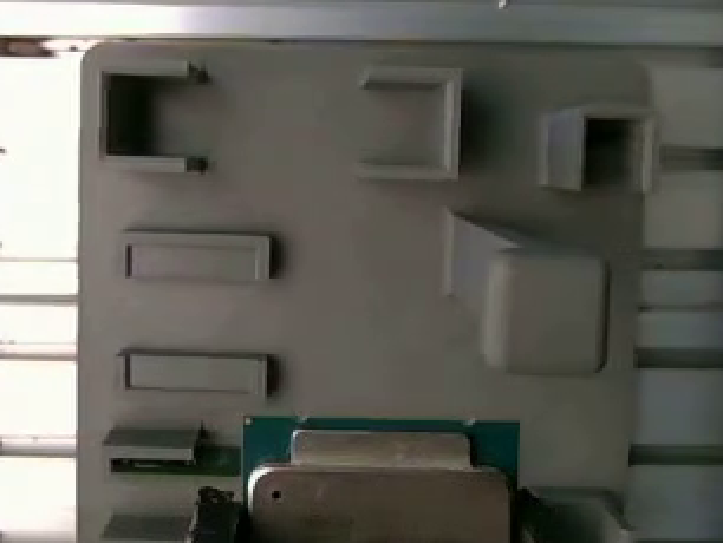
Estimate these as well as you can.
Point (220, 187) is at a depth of 35.7 cm.
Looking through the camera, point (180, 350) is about 36.2 cm away.
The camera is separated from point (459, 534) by 15.4 cm.
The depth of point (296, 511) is 15.3 cm.
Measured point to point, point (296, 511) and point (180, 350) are 21.8 cm apart.
